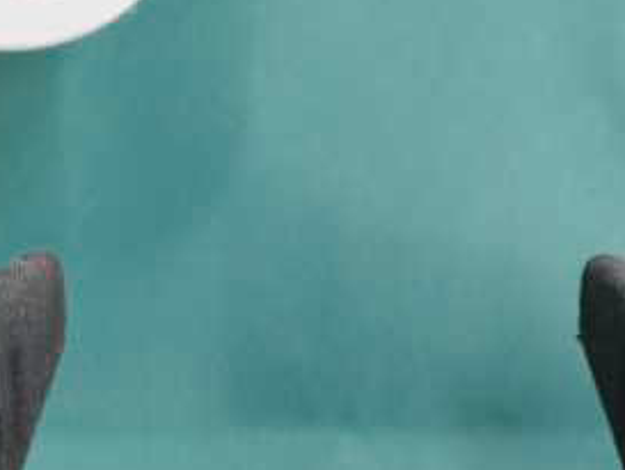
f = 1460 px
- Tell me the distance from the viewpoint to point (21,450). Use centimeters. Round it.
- 15 cm
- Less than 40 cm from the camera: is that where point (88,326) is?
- yes
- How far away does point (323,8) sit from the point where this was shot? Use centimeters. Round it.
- 32 cm
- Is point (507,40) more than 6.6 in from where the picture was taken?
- yes
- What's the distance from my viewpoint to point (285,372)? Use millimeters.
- 290 mm
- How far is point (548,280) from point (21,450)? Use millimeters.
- 165 mm
